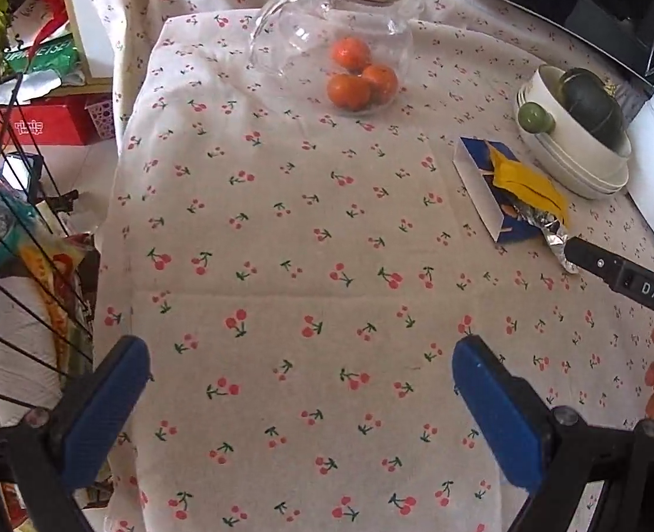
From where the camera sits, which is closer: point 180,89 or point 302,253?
point 302,253

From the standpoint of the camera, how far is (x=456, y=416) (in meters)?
0.211

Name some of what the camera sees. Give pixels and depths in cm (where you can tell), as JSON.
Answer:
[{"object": "yellow wrapper", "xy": [530, 183], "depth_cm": 26.5}, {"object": "blue box", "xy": [483, 189], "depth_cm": 28.0}, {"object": "glass jar", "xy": [345, 39]}]

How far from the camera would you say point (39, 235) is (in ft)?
0.628

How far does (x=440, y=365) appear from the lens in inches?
8.85

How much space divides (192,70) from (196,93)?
0.116 ft

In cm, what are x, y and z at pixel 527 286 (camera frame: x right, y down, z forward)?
(16.7, 2.0, 26.8)

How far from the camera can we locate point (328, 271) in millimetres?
239

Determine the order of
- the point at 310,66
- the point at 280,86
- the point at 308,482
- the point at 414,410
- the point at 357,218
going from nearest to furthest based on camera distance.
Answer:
the point at 308,482
the point at 414,410
the point at 357,218
the point at 310,66
the point at 280,86

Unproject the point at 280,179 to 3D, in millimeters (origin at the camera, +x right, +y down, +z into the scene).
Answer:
(-34, -65, 263)

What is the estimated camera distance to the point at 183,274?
21.5cm

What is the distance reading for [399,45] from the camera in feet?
1.002

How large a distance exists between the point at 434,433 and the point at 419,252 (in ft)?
0.421

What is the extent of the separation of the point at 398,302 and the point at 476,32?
0.379 m

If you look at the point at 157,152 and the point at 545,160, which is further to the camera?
the point at 545,160

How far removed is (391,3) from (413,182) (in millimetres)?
157

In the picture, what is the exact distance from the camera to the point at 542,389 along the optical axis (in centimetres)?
23.1

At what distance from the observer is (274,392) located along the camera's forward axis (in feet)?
0.648
